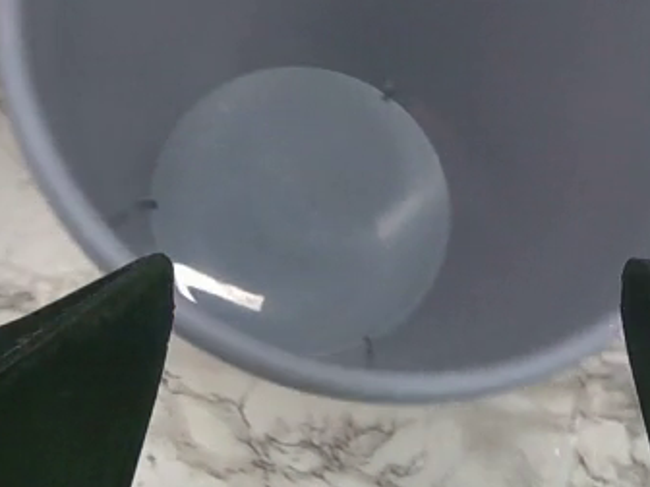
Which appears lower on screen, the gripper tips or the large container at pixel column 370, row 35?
the gripper tips
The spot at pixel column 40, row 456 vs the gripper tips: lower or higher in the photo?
lower
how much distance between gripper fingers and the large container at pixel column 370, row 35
328 mm
